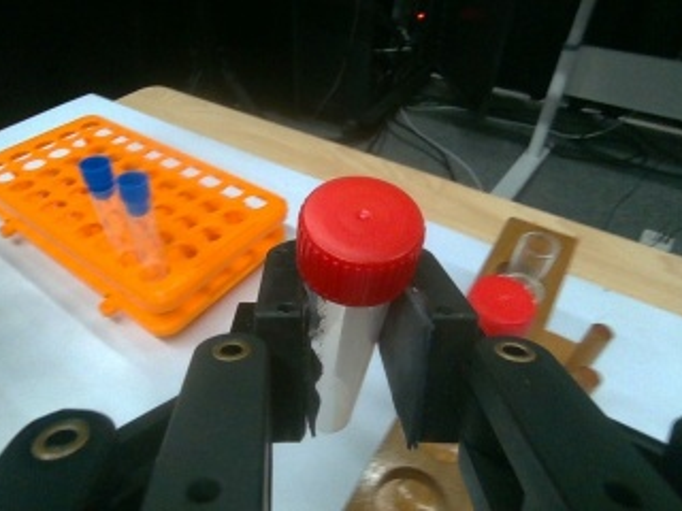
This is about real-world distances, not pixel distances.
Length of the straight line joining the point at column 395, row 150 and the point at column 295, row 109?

0.39 meters

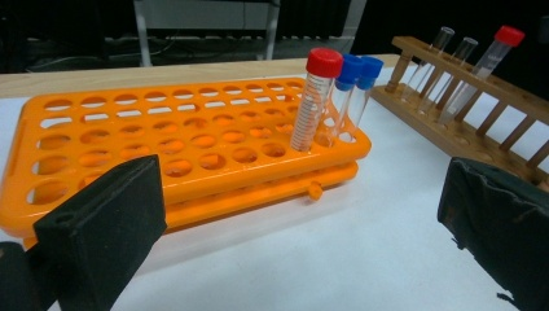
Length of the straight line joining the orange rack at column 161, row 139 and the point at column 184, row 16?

1.57 meters

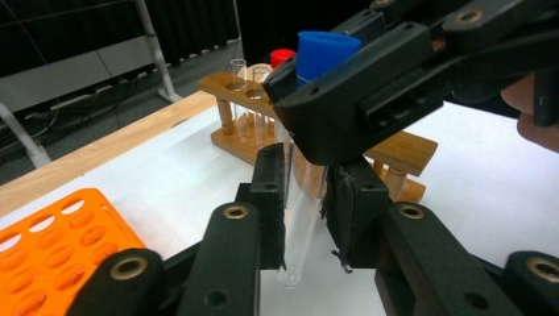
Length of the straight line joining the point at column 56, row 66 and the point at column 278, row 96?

1.66 meters

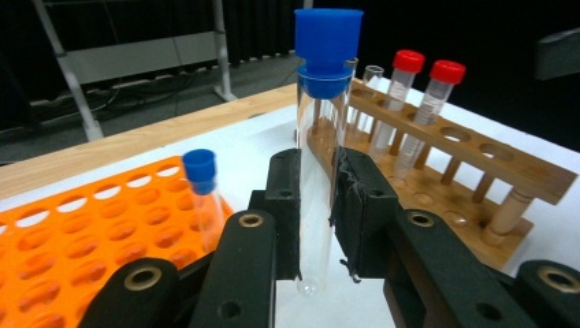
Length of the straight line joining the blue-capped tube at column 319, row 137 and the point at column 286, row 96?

0.46 meters

